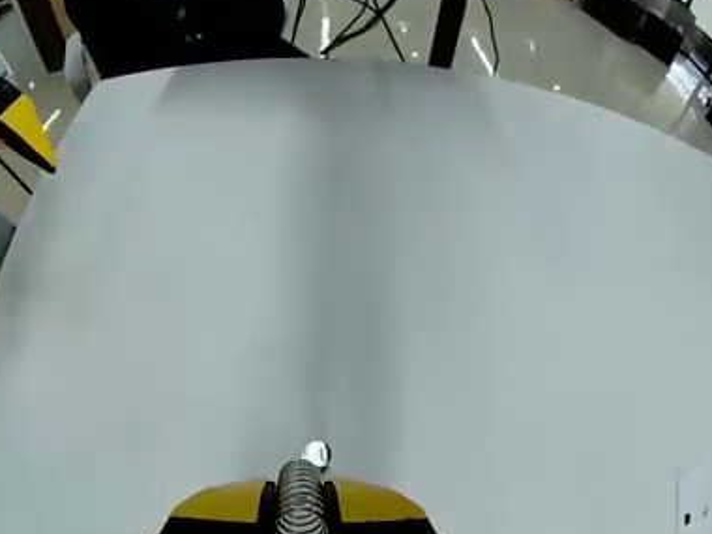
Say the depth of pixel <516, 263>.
28.9 cm
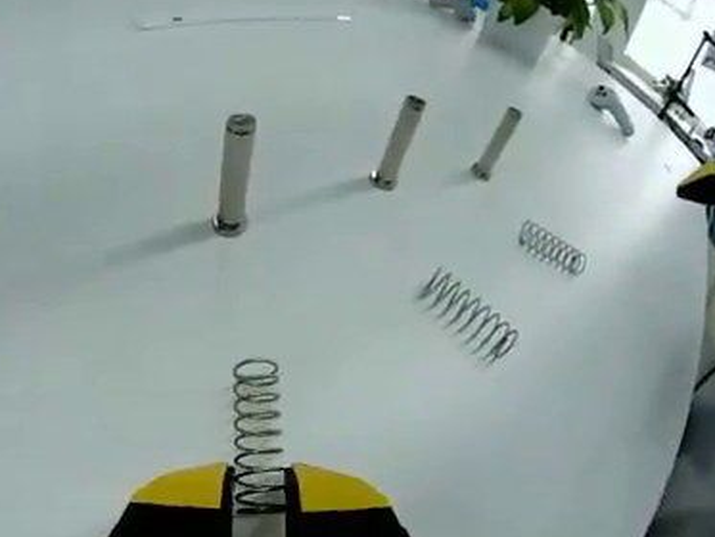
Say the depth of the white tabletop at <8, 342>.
11.3 cm
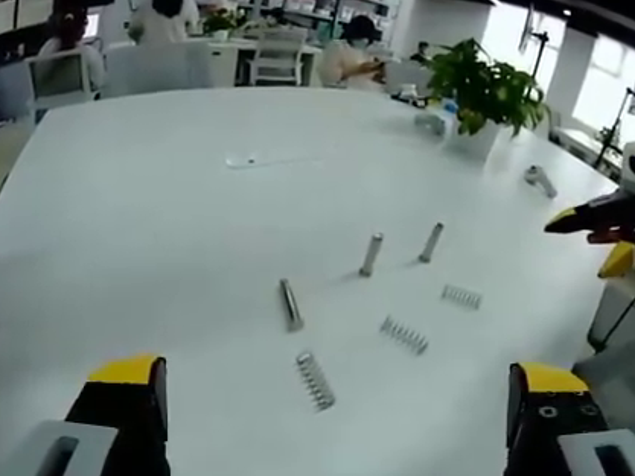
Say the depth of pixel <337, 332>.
30.9 cm
